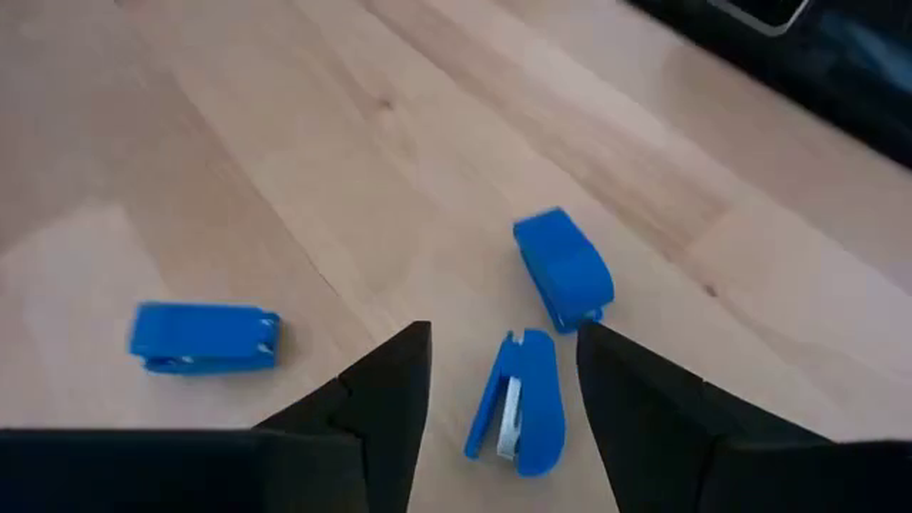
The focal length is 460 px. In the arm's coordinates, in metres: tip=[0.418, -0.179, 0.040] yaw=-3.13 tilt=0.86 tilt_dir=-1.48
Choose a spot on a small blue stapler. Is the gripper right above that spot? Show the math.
Small blue stapler: at (520, 403)
Where the gripper would land: (504, 371)
Gap right in the picture ≈ 0.004 m
Gap up in the picture ≈ -0.009 m
Picture right, in the arm's axes = (cos(yaw), sin(yaw)) = (cos(-3.13), sin(-3.13)) = (-1.000, -0.012)
Picture up, in the arm's axes = (-sin(yaw), cos(yaw)) = (0.012, -1.000)
Move = gap right * picture right + gap up * picture up = 0.004 * (-1.000, -0.012) + (-0.009) * (0.012, -1.000) = (-0.004, 0.009) m
Target = tip + move = (0.418, -0.179) + (-0.004, 0.009) = (0.414, -0.170) m
Length of the move = sqrt((-0.004)^2 + 0.009^2) = 0.010 m
Lined up (within 0.02 m)? 0.010 < 0.02, so yes
